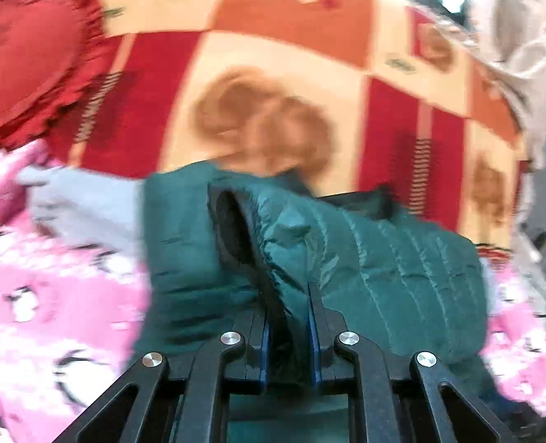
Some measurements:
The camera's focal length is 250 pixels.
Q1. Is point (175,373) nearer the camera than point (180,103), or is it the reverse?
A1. point (175,373)

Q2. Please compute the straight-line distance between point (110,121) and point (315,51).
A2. 31.8 centimetres

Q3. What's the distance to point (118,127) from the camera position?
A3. 29.4 centimetres

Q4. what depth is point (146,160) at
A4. 30.9 centimetres

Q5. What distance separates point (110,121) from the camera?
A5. 29.1 centimetres

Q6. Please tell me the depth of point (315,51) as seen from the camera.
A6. 32.2 centimetres

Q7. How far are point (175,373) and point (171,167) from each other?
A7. 30.0 centimetres

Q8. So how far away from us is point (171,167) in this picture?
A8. 31.7 centimetres

